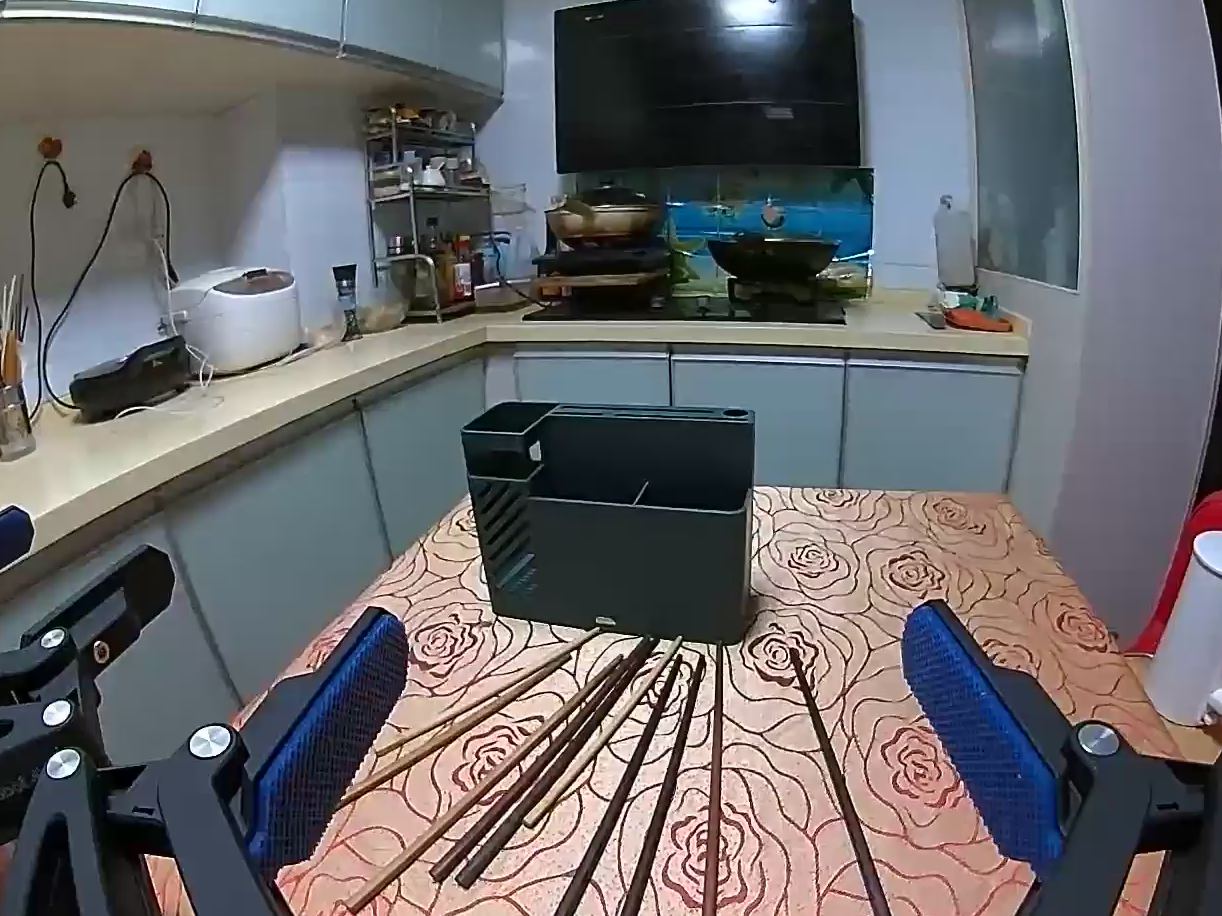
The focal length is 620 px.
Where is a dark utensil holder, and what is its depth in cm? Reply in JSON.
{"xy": [612, 514], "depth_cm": 43.2}
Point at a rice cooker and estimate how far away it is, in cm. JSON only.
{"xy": [235, 316], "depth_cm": 99.4}
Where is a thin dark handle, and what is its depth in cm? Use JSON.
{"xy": [673, 767], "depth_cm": 33.2}
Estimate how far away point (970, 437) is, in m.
1.181
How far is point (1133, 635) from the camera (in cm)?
92.9
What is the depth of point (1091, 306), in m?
0.793
